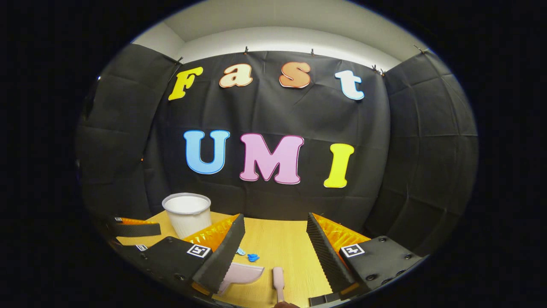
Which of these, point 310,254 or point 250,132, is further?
point 250,132

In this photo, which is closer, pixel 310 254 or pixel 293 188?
pixel 310 254

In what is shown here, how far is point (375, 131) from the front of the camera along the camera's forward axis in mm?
831

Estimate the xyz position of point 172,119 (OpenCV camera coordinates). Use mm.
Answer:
(-795, -339, 815)

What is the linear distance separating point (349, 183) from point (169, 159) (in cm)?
140.6

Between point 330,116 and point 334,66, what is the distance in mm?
533

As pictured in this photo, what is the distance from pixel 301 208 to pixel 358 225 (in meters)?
0.641

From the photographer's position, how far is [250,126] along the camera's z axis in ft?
2.734

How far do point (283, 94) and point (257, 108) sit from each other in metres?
0.202

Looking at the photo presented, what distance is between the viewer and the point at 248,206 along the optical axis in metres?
0.895

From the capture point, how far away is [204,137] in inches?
32.97

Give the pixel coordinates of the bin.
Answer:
(187, 211)

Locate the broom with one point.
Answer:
[278,280]

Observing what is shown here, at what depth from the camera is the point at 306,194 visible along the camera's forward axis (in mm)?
889

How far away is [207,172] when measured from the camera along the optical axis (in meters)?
0.865

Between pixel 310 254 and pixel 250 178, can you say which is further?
pixel 250 178

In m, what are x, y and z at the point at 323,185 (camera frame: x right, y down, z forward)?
(0.338, 0.223, 0.885)

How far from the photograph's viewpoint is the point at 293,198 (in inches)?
35.10

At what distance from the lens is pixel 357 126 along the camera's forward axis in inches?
33.47

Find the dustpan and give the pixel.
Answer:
(241, 273)
